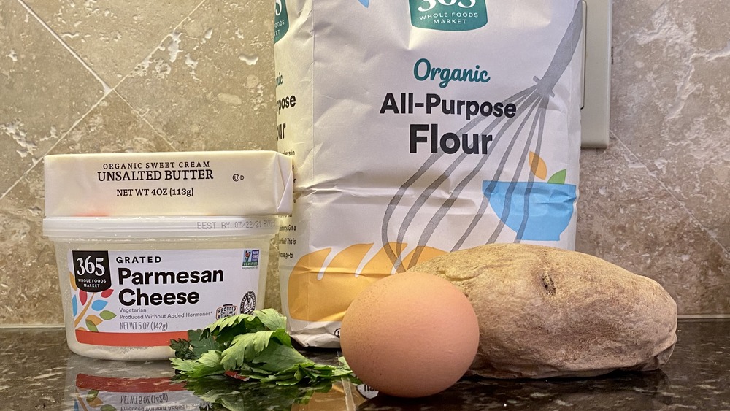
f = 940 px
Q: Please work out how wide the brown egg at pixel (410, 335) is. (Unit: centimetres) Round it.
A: 6
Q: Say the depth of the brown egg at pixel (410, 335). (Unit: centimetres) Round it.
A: 37
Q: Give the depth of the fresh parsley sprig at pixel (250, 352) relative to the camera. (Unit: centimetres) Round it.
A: 41
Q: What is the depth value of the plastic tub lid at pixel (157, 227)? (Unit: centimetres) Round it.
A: 46
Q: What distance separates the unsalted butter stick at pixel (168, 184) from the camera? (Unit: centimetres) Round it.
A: 46
